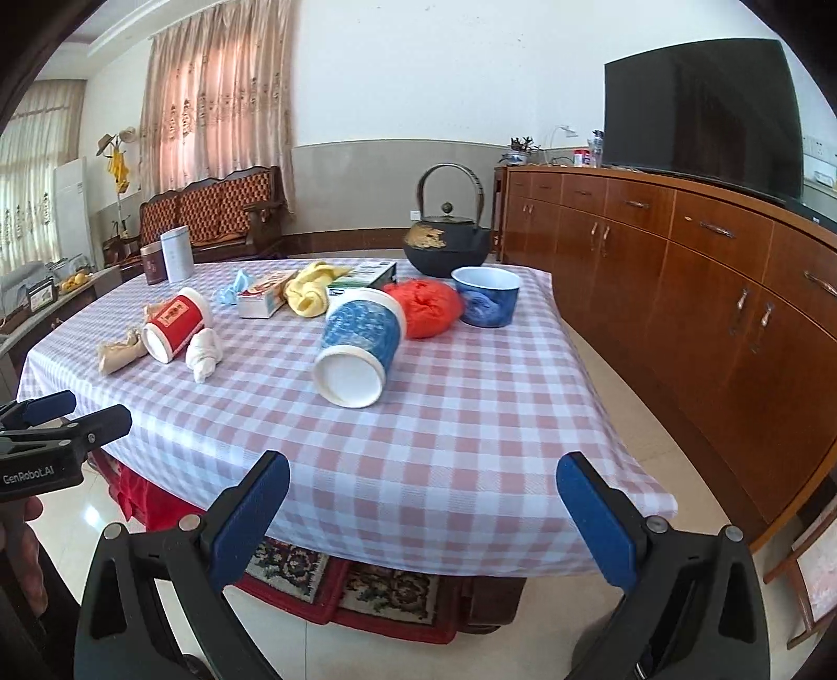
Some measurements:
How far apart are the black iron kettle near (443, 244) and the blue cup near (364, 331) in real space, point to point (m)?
0.289 m

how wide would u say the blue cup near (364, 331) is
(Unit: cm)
5.5 cm

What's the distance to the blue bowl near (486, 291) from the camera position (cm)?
32.9 cm

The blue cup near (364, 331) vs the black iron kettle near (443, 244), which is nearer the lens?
the blue cup

